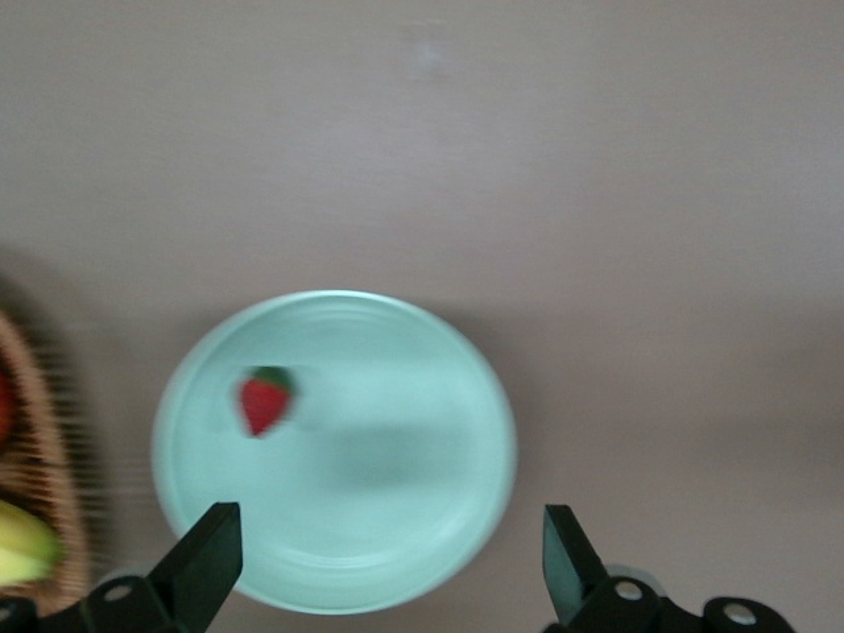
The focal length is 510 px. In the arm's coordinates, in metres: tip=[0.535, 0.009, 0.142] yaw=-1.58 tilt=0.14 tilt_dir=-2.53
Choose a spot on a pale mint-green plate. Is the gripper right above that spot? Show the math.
Pale mint-green plate: pixel (376, 491)
Where the gripper would land: (389, 377)
Error right in the picture ≈ -0.010 m
Error up in the picture ≈ -0.073 m
Picture right, in the arm's axes = (cos(yaw), sin(yaw)) = (cos(-1.58), sin(-1.58)) = (-0.009, -1.000)
Picture up, in the arm's axes = (-sin(yaw), cos(yaw)) = (1.000, -0.009)
Move = error right × picture right + error up × picture up = -0.010 × (-0.009, -1.000) + (-0.073) × (1.000, -0.009) = (-0.073, 0.011) m
New position = tip + move = (0.535, 0.009) + (-0.073, 0.011) = (0.462, 0.020) m
Distance to move = √((-0.073)² + 0.011²) = 0.074 m
Lined up (within 0.02 m)? 0.074 ≥ 0.02, so no
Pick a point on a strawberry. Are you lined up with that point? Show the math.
Strawberry: pixel (268, 388)
Where the gripper would land: (389, 377)
Error right in the picture ≈ -0.065 m
Error up in the picture ≈ 0.004 m
Picture right, in the arm's axes = (cos(yaw), sin(yaw)) = (cos(-1.58), sin(-1.58)) = (-0.009, -1.000)
Picture up, in the arm's axes = (-sin(yaw), cos(yaw)) = (1.000, -0.009)
Move = error right × picture right + error up × picture up = -0.065 × (-0.009, -1.000) + 0.004 × (1.000, -0.009) = (0.005, 0.065) m
New position = tip + move = (0.535, 0.009) + (0.005, 0.065) = (0.540, 0.074) m
Distance to move = √(0.005² + 0.065²) = 0.065 m
Lined up (within 0.02 m)? 0.065 ≥ 0.02, so no
